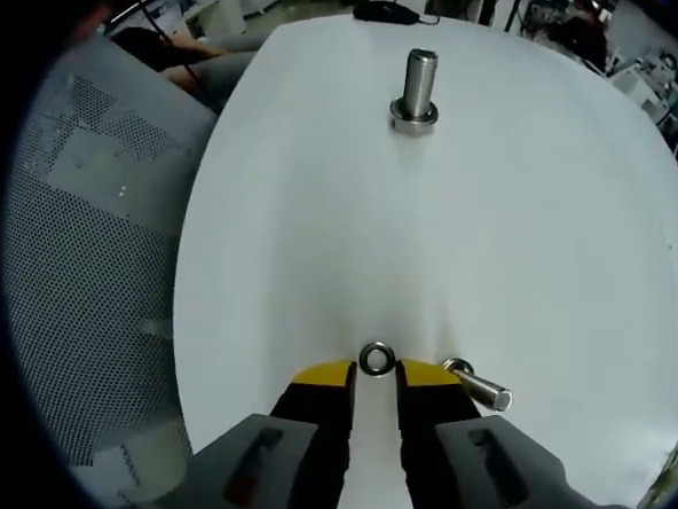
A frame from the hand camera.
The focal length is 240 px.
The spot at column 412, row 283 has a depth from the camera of 13 cm.
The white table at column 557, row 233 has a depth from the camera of 13 cm.
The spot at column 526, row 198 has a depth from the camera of 14 cm.
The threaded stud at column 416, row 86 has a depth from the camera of 12 cm.
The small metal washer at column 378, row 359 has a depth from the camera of 12 cm.
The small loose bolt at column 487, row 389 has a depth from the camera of 7 cm.
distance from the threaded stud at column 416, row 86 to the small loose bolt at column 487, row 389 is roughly 17 cm
